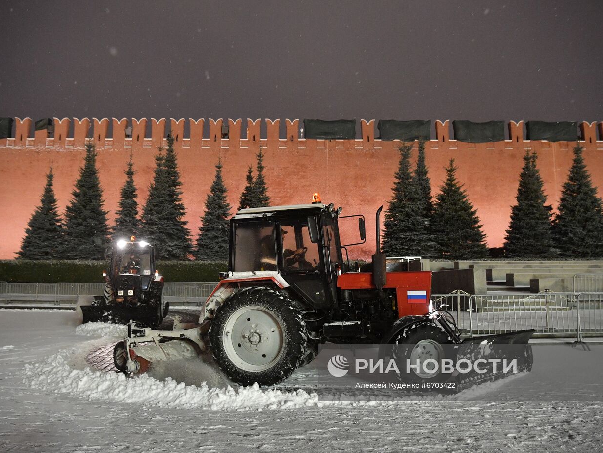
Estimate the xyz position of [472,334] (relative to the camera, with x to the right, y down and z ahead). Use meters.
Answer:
(3.23, 2.03, 8.13)

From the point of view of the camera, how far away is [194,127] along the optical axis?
27659 millimetres

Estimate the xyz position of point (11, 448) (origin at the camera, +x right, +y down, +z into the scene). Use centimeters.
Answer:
(-200, 153, 310)

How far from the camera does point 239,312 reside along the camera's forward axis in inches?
188

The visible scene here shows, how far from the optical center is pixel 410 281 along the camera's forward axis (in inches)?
190

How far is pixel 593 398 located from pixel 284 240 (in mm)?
3507

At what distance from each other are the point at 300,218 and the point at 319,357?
2.46 m

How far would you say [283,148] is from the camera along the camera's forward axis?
90.6ft

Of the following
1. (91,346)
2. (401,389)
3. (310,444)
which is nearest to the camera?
(310,444)

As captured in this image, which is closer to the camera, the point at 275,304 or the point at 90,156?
the point at 275,304

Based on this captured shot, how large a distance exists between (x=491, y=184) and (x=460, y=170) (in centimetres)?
220

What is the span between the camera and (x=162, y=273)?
875 inches

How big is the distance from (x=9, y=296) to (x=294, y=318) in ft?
57.5

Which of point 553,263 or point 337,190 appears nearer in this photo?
point 553,263

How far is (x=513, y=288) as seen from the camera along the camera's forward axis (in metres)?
15.2

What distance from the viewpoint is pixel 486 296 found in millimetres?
8388

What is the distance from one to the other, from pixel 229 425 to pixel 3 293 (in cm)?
1833

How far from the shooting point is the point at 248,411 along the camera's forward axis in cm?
382

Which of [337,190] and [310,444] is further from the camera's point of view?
[337,190]

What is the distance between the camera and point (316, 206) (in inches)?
196

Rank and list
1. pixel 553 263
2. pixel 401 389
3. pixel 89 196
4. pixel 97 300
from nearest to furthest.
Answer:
pixel 401 389 → pixel 97 300 → pixel 553 263 → pixel 89 196

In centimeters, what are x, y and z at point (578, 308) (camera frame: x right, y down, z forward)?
(456, 135, 703)

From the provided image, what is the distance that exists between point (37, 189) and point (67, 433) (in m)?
28.6
